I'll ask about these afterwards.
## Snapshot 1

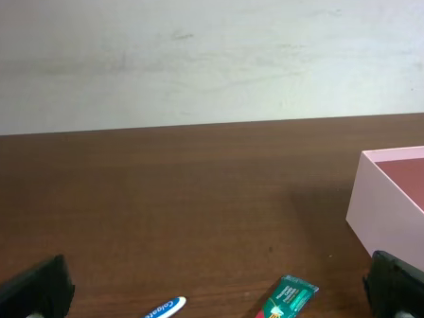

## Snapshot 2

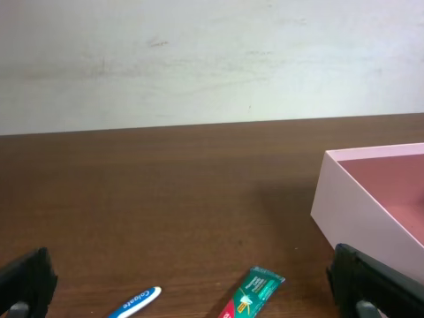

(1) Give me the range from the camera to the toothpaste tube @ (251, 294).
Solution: 0.257m
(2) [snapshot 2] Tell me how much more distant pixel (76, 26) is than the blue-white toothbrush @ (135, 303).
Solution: 0.256m
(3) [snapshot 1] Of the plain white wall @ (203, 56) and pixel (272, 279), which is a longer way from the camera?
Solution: the plain white wall @ (203, 56)
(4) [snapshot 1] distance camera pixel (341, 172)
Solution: 0.446m
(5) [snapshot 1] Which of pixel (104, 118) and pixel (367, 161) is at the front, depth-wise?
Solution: pixel (367, 161)
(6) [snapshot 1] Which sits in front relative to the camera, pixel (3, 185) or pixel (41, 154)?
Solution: pixel (3, 185)
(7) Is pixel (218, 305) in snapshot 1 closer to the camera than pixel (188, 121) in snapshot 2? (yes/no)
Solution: yes
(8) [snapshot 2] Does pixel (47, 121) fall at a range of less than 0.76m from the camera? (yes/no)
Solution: yes
